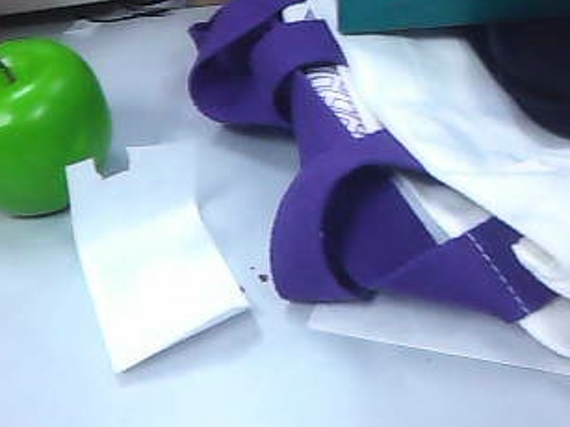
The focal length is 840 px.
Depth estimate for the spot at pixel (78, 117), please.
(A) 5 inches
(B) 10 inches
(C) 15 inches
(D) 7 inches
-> (C) 15 inches
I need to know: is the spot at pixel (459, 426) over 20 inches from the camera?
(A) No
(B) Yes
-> (A) No
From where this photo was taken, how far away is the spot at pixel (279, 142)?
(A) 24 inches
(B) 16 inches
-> (B) 16 inches
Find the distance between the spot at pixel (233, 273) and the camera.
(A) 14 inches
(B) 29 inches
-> (A) 14 inches
